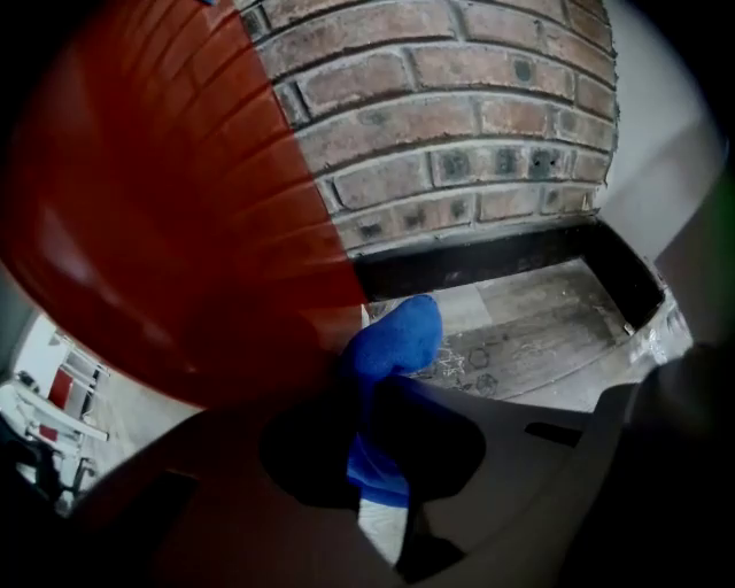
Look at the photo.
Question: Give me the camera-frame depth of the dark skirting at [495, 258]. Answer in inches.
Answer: 9.9 in

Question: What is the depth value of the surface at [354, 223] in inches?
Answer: 9.1 in

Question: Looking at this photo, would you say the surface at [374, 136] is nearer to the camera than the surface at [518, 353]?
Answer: yes

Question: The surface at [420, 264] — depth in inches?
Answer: 10.5 in

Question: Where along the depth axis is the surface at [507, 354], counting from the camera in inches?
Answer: 8.2 in

